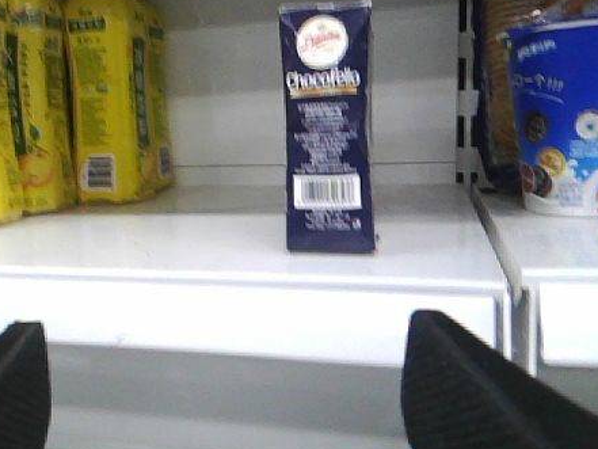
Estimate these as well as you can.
Verify: width of the cookies > 2 inches? Write 1 for yes and 0 for no.
0
Quick question, how long is the cookies?
4.6 inches
Which is more close to camera, the cookies or the shelf divider?
the cookies
How far is the blue tub from me, looking through this camera?
14.1 inches
